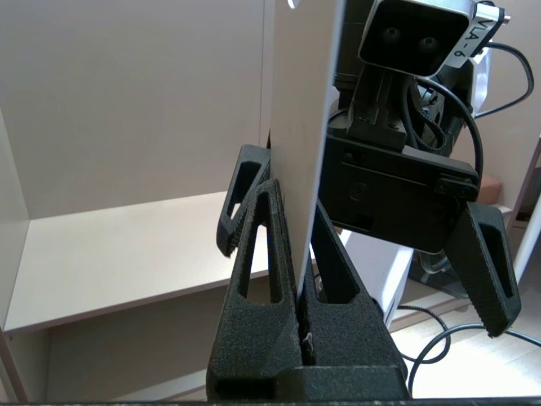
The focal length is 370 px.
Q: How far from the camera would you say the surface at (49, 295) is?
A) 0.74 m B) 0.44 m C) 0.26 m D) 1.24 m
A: A)
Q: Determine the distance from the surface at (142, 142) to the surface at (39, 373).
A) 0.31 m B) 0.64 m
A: B)
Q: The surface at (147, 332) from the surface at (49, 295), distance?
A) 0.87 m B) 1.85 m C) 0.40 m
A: C)
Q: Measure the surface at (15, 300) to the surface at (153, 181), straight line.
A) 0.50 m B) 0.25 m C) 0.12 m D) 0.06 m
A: A)
